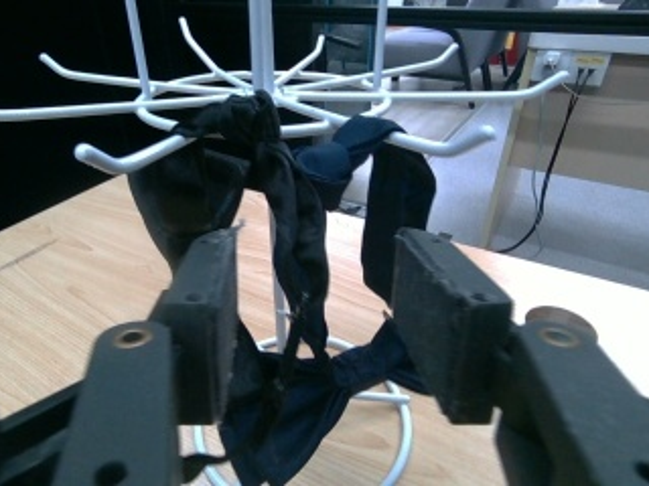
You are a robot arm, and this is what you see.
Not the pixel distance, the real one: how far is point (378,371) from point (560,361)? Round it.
The direct distance between point (378,371) and point (560,361) works out to 11 cm.

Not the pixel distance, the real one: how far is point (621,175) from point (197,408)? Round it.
The direct distance between point (621,175) and point (197,408) works out to 152 cm.

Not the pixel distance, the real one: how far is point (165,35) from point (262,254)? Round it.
The direct distance between point (165,35) and point (262,254) works out to 112 cm.

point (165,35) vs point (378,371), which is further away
Between point (165,35) and point (378,371), the more distant from the lens is point (165,35).

